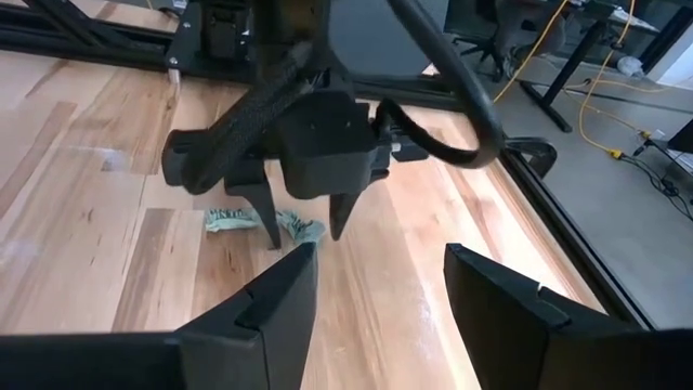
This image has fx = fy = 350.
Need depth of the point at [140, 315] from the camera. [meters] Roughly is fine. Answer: It's roughly 0.22 meters from the lens.
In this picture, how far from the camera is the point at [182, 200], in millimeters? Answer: Roughly 294 millimeters.
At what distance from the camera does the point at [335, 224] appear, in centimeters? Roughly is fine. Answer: 29 centimeters or so.
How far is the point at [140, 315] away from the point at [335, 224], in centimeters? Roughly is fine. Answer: My estimate is 15 centimeters.
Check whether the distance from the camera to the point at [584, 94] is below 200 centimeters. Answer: no
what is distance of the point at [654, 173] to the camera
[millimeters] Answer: The point at [654, 173] sits about 2550 millimeters away.
